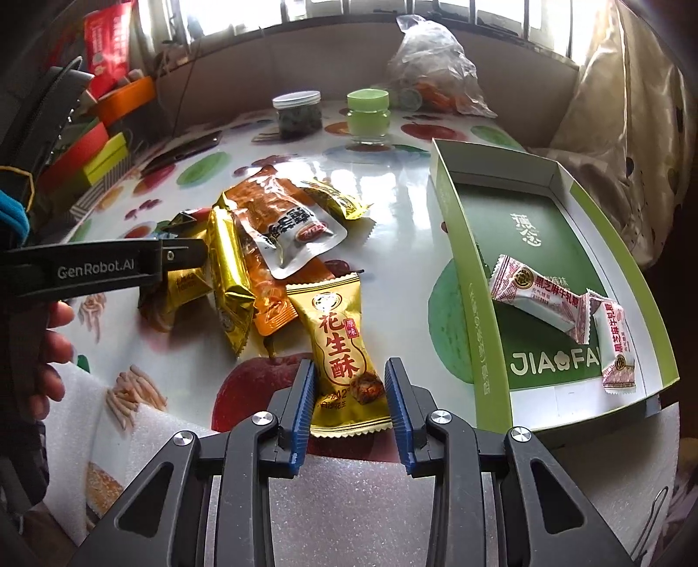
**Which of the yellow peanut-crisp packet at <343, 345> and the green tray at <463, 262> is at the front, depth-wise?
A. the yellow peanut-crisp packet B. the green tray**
A

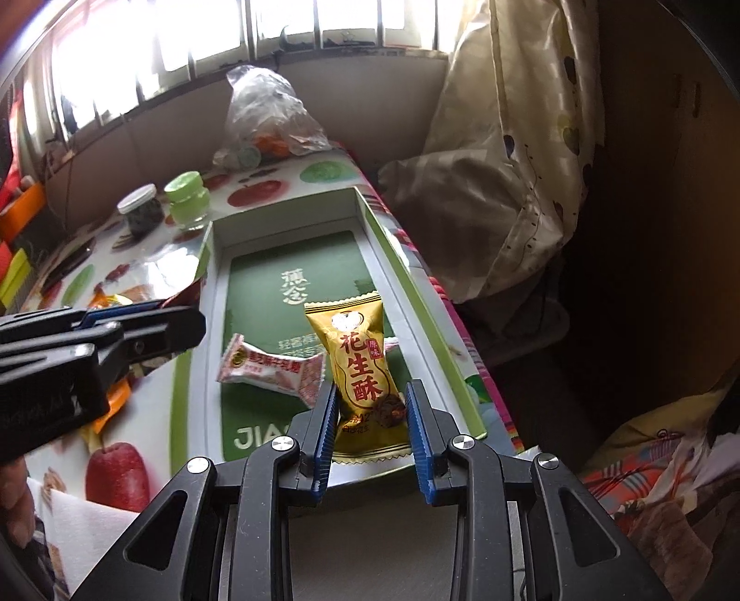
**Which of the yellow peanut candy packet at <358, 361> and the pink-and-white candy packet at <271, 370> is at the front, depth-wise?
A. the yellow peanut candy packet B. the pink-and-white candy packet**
A

